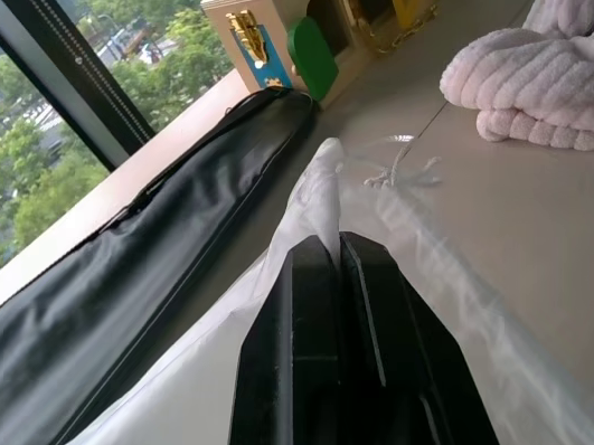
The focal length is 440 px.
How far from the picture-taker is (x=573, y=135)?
0.27 meters

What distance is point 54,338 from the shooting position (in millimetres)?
333

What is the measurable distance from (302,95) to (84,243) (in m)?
0.25

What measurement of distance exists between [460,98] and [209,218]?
0.21 metres

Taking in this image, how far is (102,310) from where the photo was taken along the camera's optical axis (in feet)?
1.09

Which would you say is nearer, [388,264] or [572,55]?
[388,264]

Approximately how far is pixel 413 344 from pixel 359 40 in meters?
0.45

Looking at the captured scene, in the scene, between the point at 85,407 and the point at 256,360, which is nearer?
the point at 256,360

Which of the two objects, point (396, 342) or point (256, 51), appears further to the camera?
point (256, 51)

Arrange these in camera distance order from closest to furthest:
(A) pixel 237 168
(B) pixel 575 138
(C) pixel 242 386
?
1. (C) pixel 242 386
2. (B) pixel 575 138
3. (A) pixel 237 168

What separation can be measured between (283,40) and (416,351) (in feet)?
1.32

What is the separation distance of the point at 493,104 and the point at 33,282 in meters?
0.40

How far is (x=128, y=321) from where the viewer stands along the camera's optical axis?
1.022ft

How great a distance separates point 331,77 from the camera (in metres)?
0.44

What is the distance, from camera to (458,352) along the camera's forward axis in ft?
0.21

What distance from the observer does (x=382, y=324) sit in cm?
6.5

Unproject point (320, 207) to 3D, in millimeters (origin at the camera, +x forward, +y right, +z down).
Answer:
(106, 6, -4)

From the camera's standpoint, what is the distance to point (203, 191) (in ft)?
1.27

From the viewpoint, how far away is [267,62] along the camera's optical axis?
0.46m

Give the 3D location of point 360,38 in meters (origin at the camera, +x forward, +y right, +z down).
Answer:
(0.455, 0.066, -0.190)

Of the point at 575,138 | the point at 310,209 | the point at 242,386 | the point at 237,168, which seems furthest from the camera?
the point at 237,168

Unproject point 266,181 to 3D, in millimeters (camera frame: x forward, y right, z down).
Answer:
(375, -25, -35)

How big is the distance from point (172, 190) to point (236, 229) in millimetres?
87
